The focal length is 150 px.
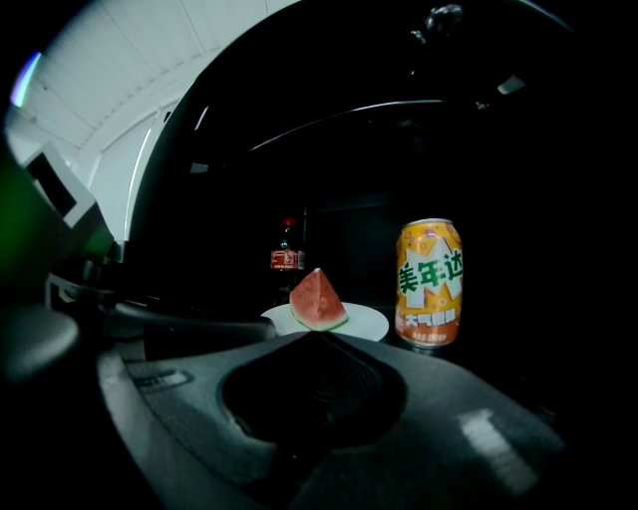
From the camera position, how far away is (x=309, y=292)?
0.16 metres

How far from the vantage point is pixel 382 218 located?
0.29 metres

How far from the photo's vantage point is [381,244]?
28.8 cm

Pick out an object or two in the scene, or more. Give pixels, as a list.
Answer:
- plate (364, 321)

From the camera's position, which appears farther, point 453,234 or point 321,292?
point 321,292

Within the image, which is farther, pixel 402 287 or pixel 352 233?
pixel 352 233

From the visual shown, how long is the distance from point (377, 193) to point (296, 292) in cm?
26.4

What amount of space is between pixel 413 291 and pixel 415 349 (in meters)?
0.05

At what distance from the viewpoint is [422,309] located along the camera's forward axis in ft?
0.35

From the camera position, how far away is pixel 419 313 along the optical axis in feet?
0.35

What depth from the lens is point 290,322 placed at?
0.15 m

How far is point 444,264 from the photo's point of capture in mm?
100

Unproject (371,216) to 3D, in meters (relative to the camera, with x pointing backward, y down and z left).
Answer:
(-0.300, -0.083, -0.106)

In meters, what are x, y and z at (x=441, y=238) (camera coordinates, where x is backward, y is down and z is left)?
(-0.103, -0.014, -0.098)

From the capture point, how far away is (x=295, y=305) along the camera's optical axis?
0.524ft

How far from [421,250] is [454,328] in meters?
0.07

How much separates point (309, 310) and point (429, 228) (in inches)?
5.40
